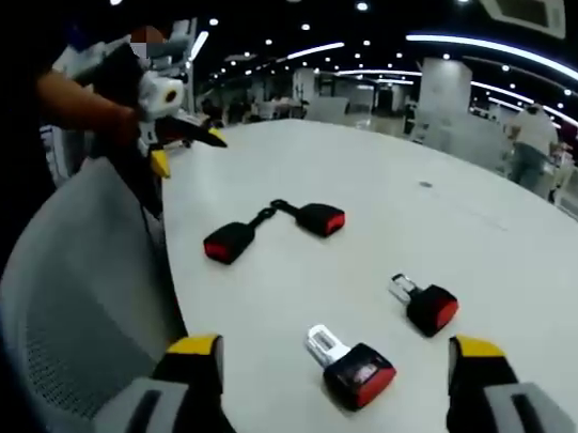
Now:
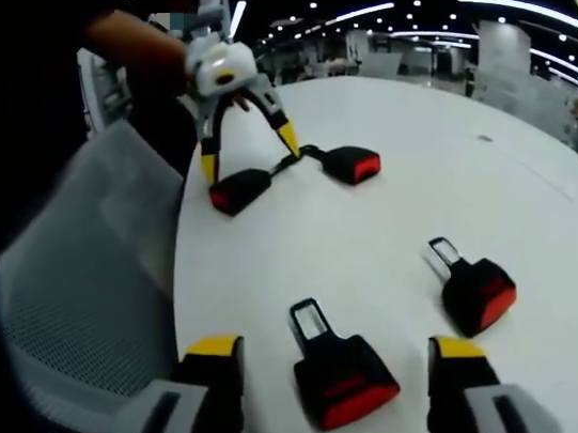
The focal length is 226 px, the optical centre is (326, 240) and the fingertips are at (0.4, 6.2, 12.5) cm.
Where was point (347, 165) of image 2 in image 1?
[320, 221]
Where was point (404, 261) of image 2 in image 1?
[373, 293]
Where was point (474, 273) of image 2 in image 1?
[427, 295]
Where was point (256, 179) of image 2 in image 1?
[245, 232]
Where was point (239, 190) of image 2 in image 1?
[234, 243]
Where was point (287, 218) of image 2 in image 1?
[278, 267]
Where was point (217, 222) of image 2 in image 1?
[216, 272]
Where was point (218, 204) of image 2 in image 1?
[213, 255]
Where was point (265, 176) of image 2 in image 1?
[251, 230]
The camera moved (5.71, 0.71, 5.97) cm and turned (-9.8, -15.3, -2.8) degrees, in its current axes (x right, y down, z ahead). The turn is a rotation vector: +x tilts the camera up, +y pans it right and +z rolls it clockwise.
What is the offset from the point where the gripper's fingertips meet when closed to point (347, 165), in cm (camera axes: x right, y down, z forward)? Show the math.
Same point in image 1: (320, 221)
Lens distortion: small
With the camera's turn undone = (320, 221) rotated by (9.8, 15.3, 2.8) degrees = (384, 181)
Shift in x = 384 - 347 = 37 px
Pixels from centre = 384 - 326 = 58 px
Depth = (focal length × move right - pixels from centre × move ahead) / shift = (226 × 5.71 - 58 × 5.97) / 37 = (1290.46 - 346.26) / 37 = 944.2 / 37 = 25.5 cm
Right of the camera ≈ 2.5 cm
Down from the camera ≈ -8.9 cm
From the fingertips = (right, down, depth) - fingertips = (2.5, -8.9, 25.5) - (0.4, 6.2, 12.5) = (2.1, -15.1, 13.0) cm
Between the fingers? no
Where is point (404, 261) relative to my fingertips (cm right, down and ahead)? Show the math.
Same point in image 1: (373, 293)
Lens distortion: small
With the camera's turn undone = (373, 293) rotated by (9.8, 15.3, 2.8) degrees = (437, 260)
Shift in x = 437 - 404 = 33 px
Pixels from centre = 437 - 326 = 111 px
Depth = (focal length × move right - pixels from centre × move ahead) / shift = (226 × 5.71 - 111 × 5.97) / 33 = (1290.46 - 662.67) / 33 = 627.79 / 33 = 19.0 cm
Right of the camera ≈ 6.8 cm
Down from the camera ≈ 1.8 cm
From the fingertips = (right, down, depth) - fingertips = (6.8, 1.8, 19.0) - (0.4, 6.2, 12.5) = (6.4, -4.4, 6.5) cm
Between the fingers? no
